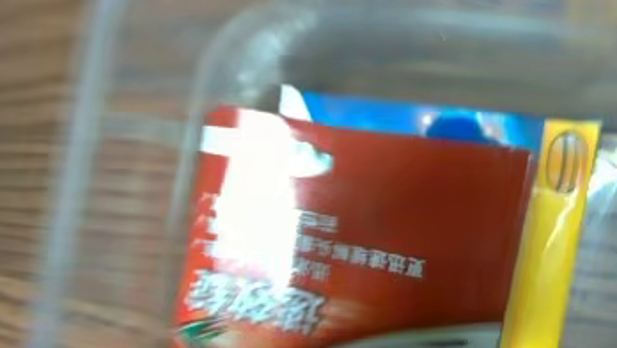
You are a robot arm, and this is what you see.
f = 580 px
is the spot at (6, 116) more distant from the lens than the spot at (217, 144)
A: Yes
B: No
A
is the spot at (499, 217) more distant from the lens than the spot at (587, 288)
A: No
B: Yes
A
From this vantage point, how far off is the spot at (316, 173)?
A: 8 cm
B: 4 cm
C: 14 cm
C
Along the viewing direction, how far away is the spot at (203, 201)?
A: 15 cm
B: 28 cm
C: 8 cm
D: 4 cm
A
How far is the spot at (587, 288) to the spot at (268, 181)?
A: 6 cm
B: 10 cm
B
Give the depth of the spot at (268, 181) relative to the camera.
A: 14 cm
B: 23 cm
A
